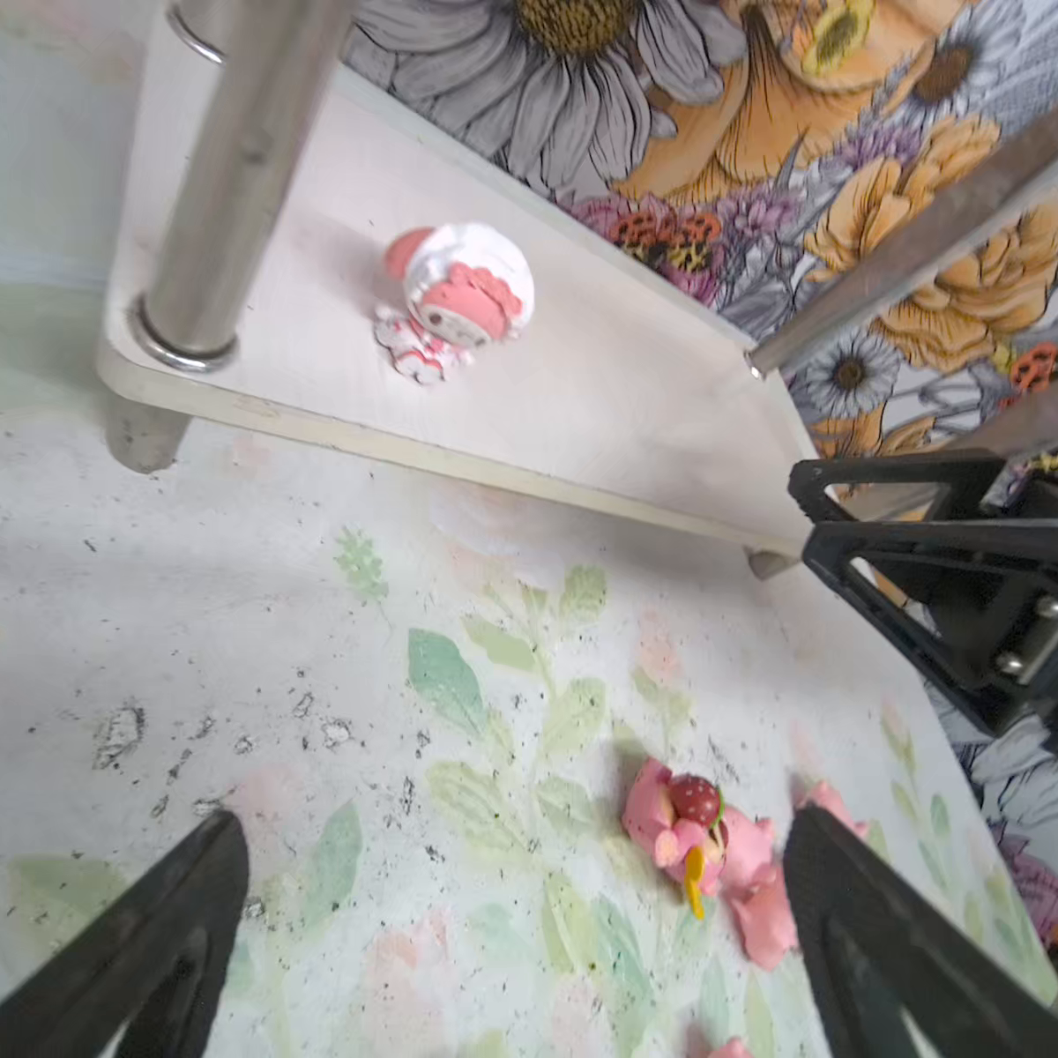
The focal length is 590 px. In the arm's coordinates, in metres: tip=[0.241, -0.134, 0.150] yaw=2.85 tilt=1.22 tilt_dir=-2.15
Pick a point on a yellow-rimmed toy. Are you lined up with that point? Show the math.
Yellow-rimmed toy: at (690, 830)
Spot straight below the gripper: (232, 926)
Error right in the picture ≈ 0.182 m
Error up in the picture ≈ 0.039 m
Picture right, in the arm's axes = (cos(yaw), sin(yaw)) = (cos(2.85), sin(2.85)) = (-0.958, 0.287)
Picture up, in the arm's axes = (-sin(yaw), cos(yaw)) = (-0.287, -0.958)
Move = error right * picture right + error up * picture up = 0.182 * (-0.958, 0.287) + 0.039 * (-0.287, -0.958) = (-0.186, 0.015) m
New position = tip + move = (0.241, -0.134) + (-0.186, 0.015) = (0.055, -0.119) m
Length of the move = sqrt((-0.186)^2 + 0.015^2) = 0.187 m
Lined up (within 0.02 m)? 0.187 >= 0.02, so no
